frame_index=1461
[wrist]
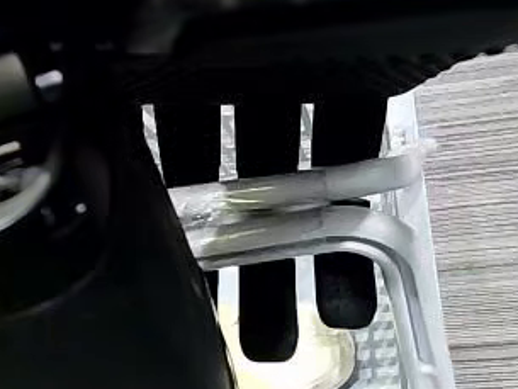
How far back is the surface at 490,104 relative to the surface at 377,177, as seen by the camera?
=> 27.7 inches
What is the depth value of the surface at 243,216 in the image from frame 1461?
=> 3.9 inches
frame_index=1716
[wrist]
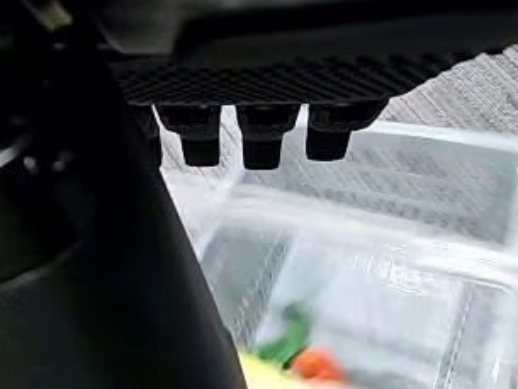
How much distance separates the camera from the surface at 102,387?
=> 2.4 inches
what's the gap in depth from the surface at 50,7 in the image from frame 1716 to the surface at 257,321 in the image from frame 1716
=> 21.9 inches
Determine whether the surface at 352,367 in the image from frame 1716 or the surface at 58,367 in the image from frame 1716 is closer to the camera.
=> The surface at 58,367 in the image from frame 1716
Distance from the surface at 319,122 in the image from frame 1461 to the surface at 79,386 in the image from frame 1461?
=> 3.0 inches
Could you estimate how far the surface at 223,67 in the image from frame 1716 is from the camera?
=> 2.6 inches
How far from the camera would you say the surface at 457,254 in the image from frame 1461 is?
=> 26.8 inches
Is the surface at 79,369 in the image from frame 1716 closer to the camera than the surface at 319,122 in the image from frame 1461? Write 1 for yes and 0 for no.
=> 1
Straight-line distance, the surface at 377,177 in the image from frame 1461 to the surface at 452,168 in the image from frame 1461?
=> 27.3 inches
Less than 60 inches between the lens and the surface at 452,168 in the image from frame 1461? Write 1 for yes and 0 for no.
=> 1
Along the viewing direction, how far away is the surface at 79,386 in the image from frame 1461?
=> 2.5 inches
